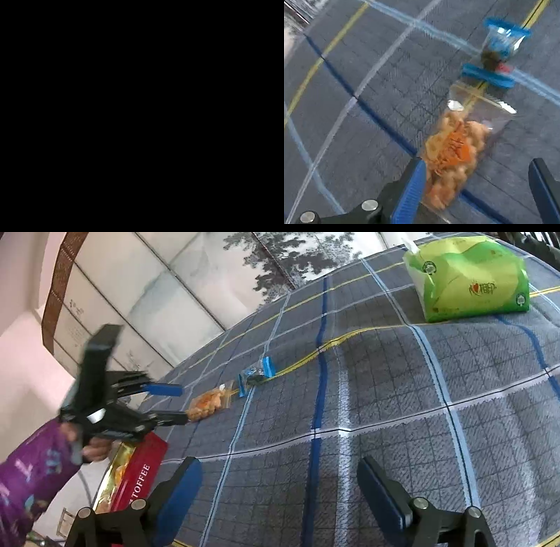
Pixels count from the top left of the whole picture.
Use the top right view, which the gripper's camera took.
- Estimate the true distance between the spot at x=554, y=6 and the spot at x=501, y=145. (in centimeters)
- It comes to 14.2 cm.
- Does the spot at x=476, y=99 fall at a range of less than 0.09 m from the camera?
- no
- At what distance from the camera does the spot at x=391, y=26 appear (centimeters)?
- Maybe 25.0 cm.
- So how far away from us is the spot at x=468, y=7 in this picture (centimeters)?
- That's 21.2 cm.
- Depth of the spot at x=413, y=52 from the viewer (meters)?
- The camera is 0.221 m from the spot at x=413, y=52.
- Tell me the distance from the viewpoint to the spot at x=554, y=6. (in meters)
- Maybe 0.168 m.
